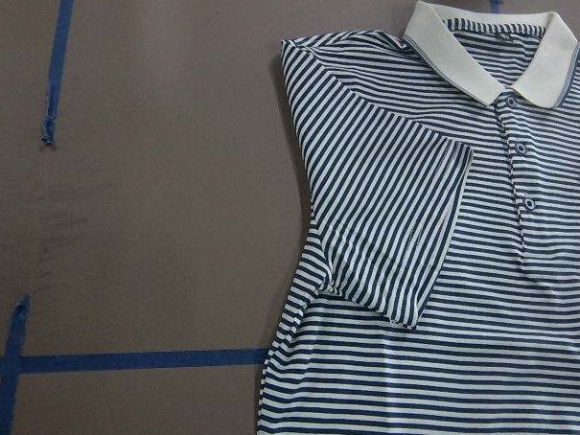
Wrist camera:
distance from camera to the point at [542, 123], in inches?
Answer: Estimated at 16.3 in.
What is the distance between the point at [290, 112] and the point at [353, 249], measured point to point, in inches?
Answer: Approximately 5.0 in.
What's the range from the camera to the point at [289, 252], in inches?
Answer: Around 12.7 in.
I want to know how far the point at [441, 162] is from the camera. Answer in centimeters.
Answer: 37.2 cm or so.
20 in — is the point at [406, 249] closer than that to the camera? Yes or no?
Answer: Yes.
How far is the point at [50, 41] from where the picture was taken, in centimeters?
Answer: The camera is 34.5 cm from the point at [50, 41].
